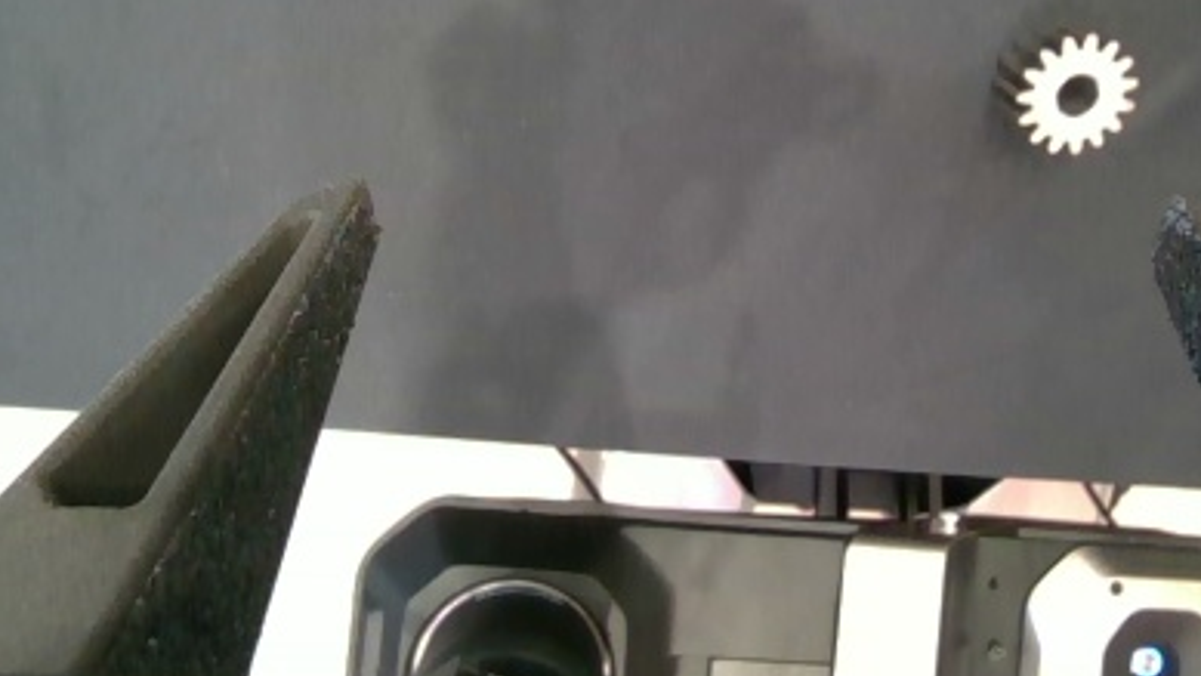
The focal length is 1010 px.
the smaller gear at 1069,100 - width ... 0.041m
